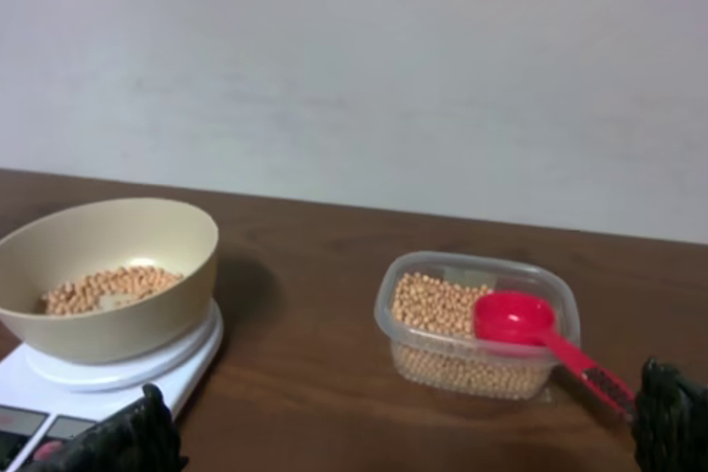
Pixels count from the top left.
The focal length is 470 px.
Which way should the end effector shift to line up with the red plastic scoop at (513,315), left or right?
Right.

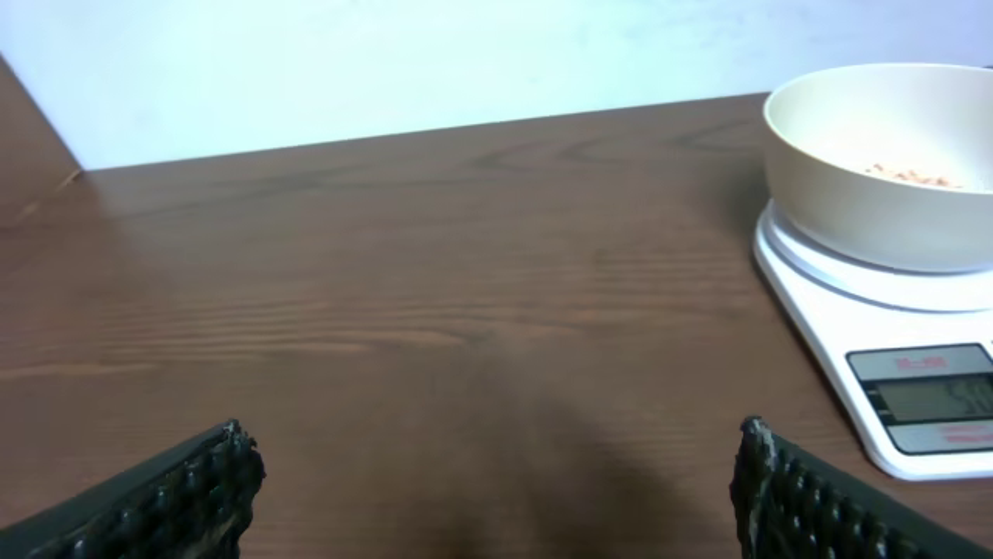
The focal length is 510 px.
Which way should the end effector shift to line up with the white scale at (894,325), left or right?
Right.

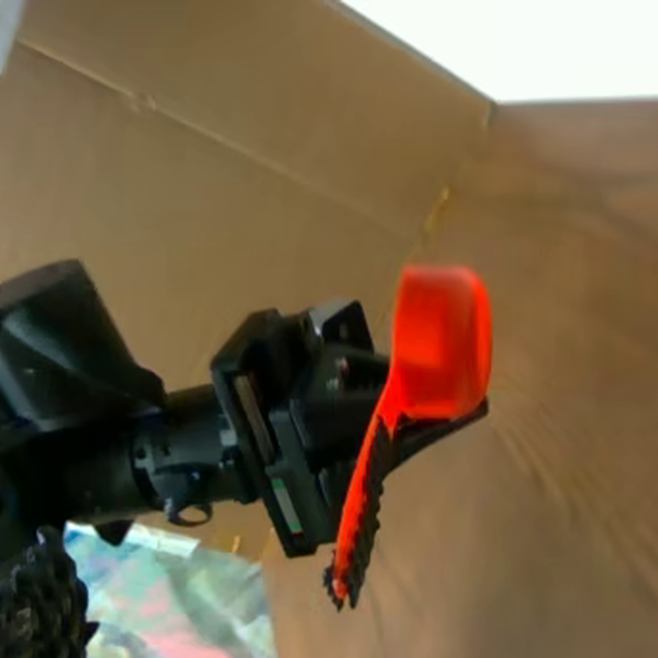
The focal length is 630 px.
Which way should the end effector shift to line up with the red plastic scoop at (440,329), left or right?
Right.

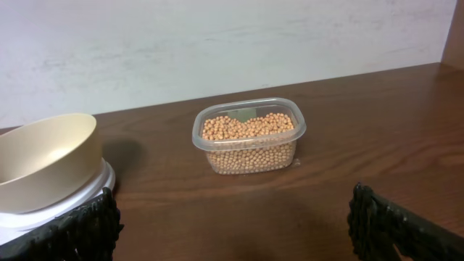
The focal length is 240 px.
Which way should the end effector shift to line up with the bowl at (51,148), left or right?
Left.

